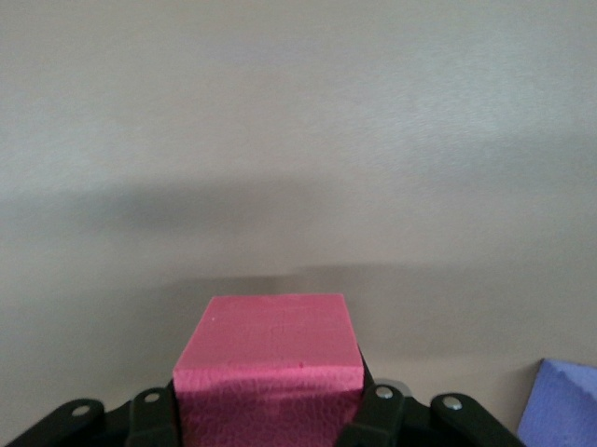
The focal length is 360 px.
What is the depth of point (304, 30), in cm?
19.9
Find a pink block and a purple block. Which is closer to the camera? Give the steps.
Pink block: pixel (268, 370), depth ≈ 10.6 cm
Purple block: pixel (561, 413), depth ≈ 20.6 cm
Compare the depths: 10.6 < 20.6
Answer: pink block
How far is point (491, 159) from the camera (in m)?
0.212
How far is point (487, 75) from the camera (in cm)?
20.3
